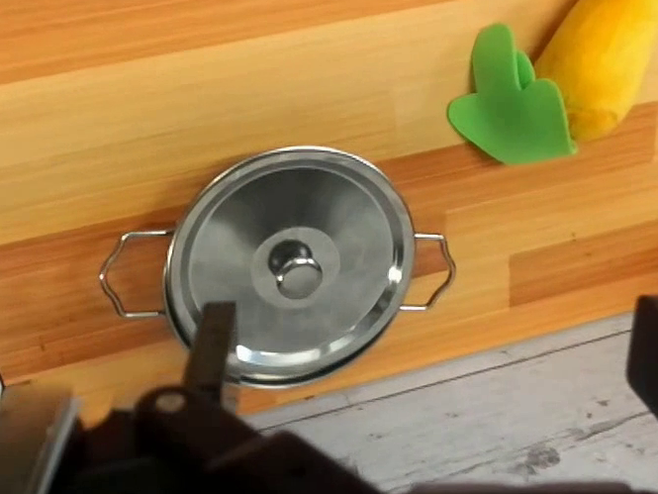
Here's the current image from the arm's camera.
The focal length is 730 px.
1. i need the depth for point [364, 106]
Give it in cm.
29.6 cm
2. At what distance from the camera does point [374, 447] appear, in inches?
13.3 in
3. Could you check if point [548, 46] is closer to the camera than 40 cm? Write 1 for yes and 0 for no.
1
